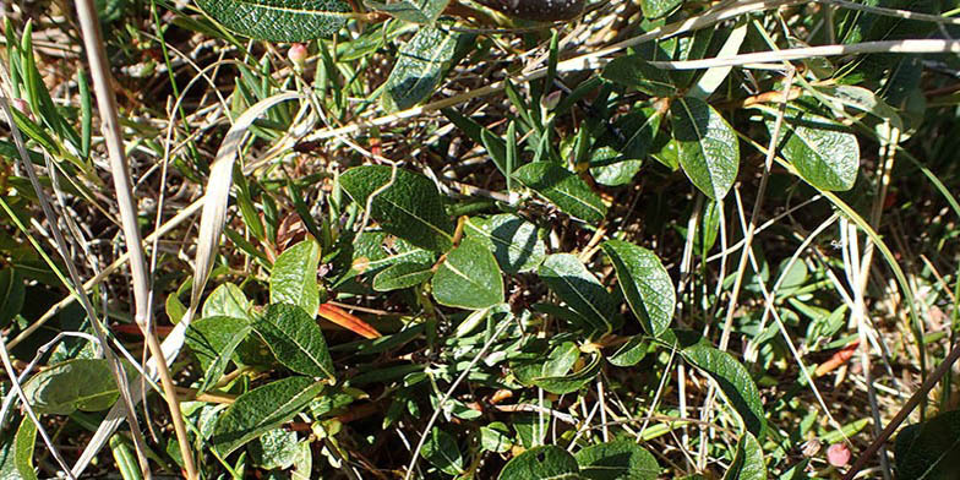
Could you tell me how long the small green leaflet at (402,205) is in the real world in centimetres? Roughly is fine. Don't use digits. Three centimetres.
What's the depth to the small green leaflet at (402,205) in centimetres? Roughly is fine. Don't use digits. Twenty-nine centimetres.
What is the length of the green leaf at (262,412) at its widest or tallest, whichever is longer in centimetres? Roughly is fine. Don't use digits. Three centimetres.
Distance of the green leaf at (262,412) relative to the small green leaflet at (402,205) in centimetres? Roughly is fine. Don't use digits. Six centimetres.
